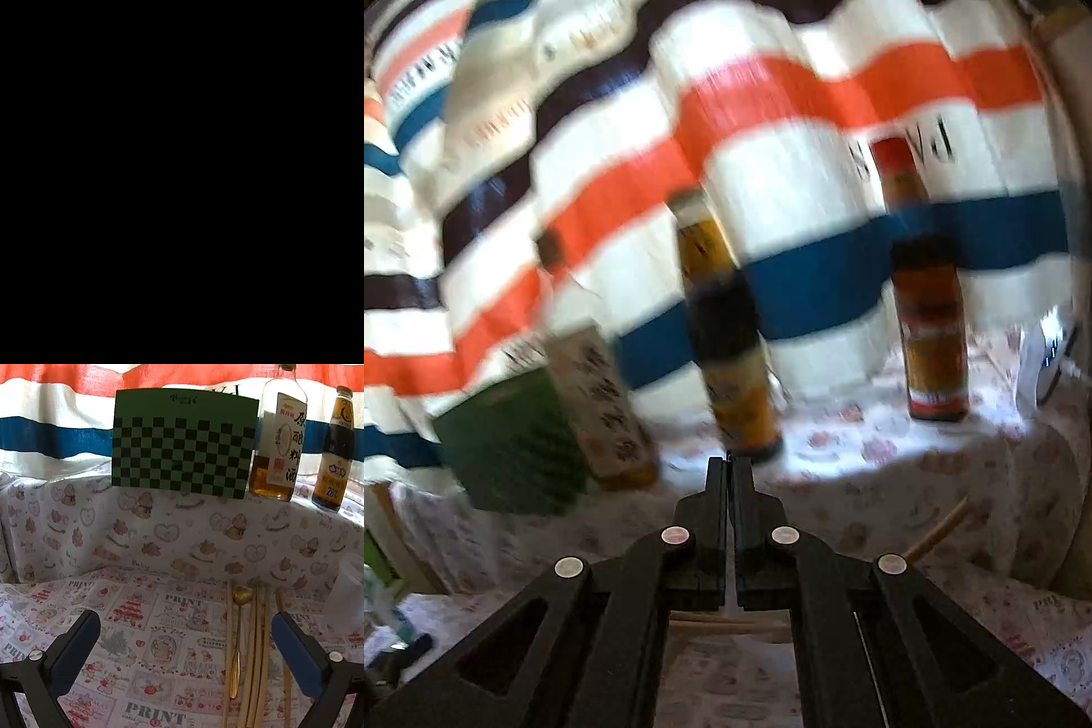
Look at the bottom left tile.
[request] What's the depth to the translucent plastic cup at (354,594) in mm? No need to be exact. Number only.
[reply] 197
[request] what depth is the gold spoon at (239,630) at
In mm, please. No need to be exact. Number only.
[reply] 236
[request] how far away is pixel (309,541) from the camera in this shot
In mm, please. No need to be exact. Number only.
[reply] 277
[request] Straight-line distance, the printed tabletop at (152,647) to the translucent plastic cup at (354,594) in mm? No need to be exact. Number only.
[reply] 273
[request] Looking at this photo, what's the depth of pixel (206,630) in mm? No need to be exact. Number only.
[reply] 234
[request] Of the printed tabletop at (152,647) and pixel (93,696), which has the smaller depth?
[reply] pixel (93,696)
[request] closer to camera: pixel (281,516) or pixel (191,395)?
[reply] pixel (191,395)
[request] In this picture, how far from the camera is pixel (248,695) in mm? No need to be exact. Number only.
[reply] 151
